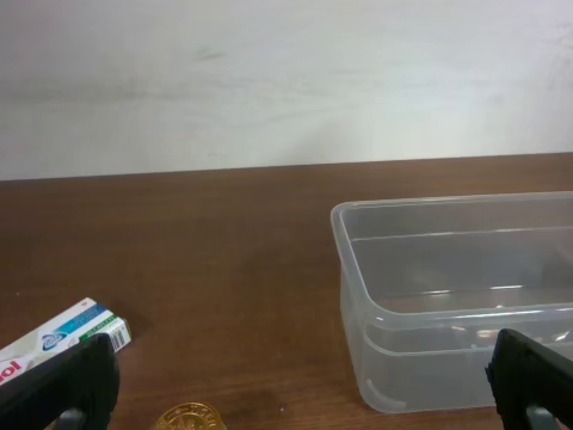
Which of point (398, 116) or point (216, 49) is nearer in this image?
point (216, 49)

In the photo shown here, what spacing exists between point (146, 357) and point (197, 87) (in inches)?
15.26

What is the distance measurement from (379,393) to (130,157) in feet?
1.65

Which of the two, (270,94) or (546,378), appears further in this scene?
(270,94)

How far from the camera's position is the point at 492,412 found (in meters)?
0.25

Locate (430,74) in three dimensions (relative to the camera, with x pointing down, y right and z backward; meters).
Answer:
(-0.214, 0.220, -0.578)

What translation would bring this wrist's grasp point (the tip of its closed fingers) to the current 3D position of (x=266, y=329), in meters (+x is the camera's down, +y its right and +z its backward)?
(0.062, -0.021, -0.234)

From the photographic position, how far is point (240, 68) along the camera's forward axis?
55.3 centimetres

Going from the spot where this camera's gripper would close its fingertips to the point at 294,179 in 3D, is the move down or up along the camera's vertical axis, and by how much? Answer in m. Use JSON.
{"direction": "up", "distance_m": 0.087}

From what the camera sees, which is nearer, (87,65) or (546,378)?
(546,378)

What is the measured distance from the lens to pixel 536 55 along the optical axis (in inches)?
22.67

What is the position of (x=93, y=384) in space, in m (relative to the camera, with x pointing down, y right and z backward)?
(0.037, -0.042, -0.087)

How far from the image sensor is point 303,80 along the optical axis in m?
0.57

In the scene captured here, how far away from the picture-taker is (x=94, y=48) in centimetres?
52.7

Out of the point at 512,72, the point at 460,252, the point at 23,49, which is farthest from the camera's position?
the point at 512,72

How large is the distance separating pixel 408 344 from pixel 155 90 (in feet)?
1.63

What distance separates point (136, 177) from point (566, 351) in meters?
0.57

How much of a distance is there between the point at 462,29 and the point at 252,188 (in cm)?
38.5

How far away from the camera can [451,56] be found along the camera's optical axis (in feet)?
1.86

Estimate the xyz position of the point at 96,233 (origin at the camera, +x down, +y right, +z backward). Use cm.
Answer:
(2.2, -22.3, -46.8)

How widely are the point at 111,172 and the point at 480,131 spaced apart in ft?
1.96

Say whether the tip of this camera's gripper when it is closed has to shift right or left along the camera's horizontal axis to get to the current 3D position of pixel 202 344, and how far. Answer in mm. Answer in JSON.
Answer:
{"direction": "left", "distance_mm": 72}

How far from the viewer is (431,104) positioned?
60.0 centimetres

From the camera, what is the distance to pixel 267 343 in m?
0.32

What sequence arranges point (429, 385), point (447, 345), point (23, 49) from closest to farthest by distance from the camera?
point (447, 345)
point (429, 385)
point (23, 49)

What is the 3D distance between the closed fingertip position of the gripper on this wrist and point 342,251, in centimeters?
16.8

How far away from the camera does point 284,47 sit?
544mm
